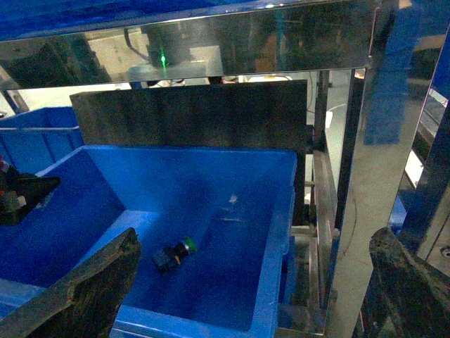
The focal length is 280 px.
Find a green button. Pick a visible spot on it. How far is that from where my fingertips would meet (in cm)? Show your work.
Where the fingertips would meet: pixel (253, 238), depth ≈ 10.1 cm
Green button: pixel (174, 253), depth ≈ 50.2 cm
Forward = object depth - fingertip depth = 50.2 - 10.1 = 40.1 cm
Right of the fingertips ≈ -10.4 cm
Down from the fingertips ≈ 11.7 cm
Straight-line distance = sqrt(forward^2 + right^2 + down^2) = sqrt(40.1^2 + (-10.4)^2 + 11.7^2) = 43.0 cm
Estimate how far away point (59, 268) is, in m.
0.54
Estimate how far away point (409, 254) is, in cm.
8.3
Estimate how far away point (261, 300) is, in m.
0.26
